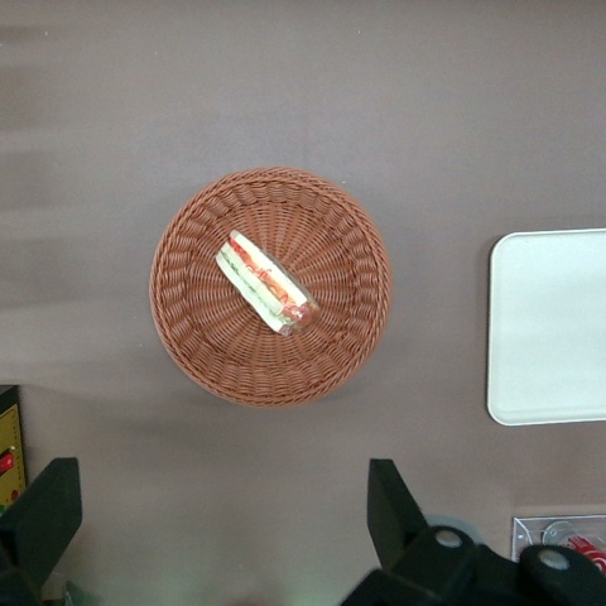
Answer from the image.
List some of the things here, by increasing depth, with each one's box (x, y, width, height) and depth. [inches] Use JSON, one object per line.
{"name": "plastic wrapped bread", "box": [216, 230, 103, 106], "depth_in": 21.2}
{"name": "brown wicker basket", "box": [150, 168, 241, 240], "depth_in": 23.5}

